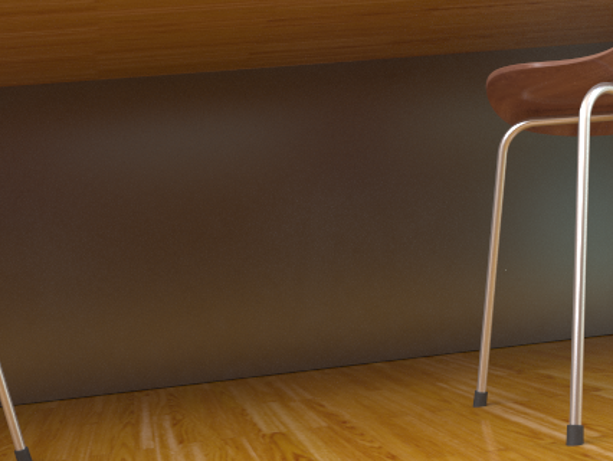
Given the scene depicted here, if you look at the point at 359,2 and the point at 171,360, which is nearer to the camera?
the point at 359,2

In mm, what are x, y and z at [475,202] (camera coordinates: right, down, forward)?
(318, -53, 2388)

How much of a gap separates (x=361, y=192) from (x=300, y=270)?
0.18m

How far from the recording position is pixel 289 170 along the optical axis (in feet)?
7.69

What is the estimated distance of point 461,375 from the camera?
6.54 ft

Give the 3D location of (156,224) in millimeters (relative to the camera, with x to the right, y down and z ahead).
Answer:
(-269, -11, 2308)

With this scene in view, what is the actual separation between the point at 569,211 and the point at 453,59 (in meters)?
0.36

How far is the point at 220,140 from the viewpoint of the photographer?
2.33 meters

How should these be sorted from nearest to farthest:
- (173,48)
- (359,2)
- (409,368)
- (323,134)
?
(359,2) → (173,48) → (409,368) → (323,134)

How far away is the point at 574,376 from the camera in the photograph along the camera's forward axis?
4.13ft

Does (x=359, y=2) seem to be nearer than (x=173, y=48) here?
Yes

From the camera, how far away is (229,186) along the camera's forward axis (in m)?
2.33

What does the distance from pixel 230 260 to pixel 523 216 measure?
1.83 feet

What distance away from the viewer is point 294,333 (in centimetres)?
234

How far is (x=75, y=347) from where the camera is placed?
2.28 metres

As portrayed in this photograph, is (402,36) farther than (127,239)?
No

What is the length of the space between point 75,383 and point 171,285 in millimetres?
242

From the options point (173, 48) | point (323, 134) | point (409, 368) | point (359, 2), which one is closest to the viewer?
point (359, 2)

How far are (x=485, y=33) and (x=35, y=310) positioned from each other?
92 cm

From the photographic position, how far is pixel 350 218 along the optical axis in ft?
7.73

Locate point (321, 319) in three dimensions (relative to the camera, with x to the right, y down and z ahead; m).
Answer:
(0.03, 0.16, 2.34)

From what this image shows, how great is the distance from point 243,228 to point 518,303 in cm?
54

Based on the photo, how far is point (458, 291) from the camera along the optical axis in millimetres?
2378
